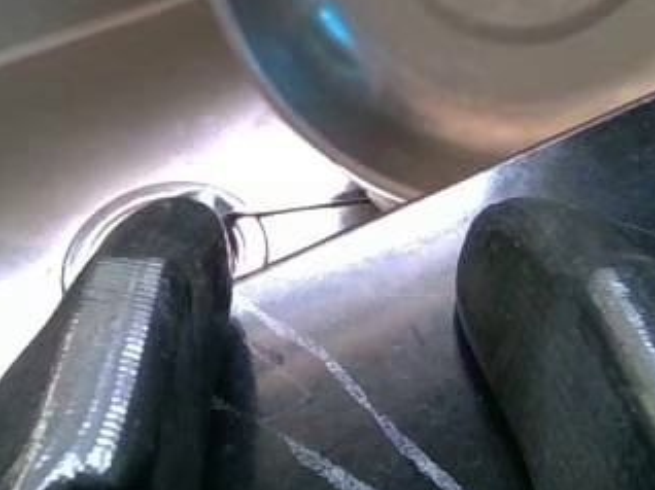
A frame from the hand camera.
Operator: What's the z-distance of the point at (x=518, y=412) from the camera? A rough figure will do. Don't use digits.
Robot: Three inches
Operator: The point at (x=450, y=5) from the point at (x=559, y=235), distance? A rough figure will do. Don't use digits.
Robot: Seven inches
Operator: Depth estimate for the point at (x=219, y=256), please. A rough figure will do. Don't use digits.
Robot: Four inches
